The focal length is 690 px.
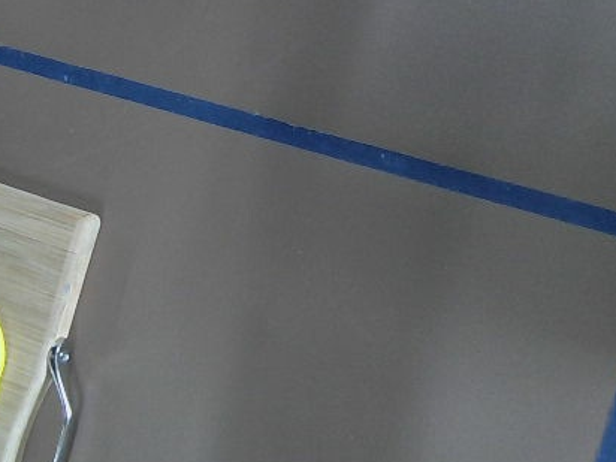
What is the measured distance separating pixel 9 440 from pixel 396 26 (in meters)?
0.268

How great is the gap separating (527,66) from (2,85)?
0.256 meters

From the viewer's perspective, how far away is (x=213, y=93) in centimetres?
32.7

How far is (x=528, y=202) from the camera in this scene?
309mm

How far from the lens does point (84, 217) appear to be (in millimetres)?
326

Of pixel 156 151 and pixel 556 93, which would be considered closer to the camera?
pixel 556 93

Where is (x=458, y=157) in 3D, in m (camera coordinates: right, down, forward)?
(0.067, -0.033, 0.312)

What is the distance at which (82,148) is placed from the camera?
0.338 m

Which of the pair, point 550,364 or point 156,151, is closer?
point 550,364

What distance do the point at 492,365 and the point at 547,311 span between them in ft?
0.110

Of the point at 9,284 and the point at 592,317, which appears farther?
the point at 9,284

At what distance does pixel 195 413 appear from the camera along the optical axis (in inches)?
13.18

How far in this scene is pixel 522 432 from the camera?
0.313 meters

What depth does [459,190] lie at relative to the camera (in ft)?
1.026

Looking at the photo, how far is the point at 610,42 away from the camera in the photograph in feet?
0.987

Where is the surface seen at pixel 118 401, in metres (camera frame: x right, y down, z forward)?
(-0.093, 0.083, 0.340)

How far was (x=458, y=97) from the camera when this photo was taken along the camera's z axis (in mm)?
311

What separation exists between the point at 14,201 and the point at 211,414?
140 mm

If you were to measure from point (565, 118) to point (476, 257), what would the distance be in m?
0.072

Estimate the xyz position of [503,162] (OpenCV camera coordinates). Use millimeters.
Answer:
(86, -31, 310)

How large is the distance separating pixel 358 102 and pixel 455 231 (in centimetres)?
7.3
